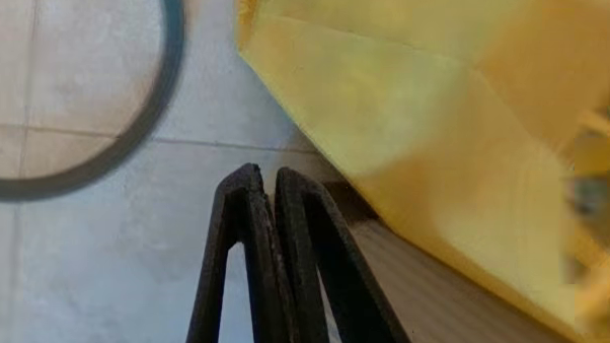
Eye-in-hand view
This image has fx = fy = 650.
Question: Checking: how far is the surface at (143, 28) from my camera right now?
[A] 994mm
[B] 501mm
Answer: [B]

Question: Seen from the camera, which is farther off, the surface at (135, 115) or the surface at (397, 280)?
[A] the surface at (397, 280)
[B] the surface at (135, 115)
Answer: [B]

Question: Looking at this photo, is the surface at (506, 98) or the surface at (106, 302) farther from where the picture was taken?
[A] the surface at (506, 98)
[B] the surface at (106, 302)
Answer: [B]

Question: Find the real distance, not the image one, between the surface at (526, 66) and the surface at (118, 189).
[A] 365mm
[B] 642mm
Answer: [A]

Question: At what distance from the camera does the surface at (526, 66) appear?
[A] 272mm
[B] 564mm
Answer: [A]

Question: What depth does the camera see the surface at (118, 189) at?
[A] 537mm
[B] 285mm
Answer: [A]

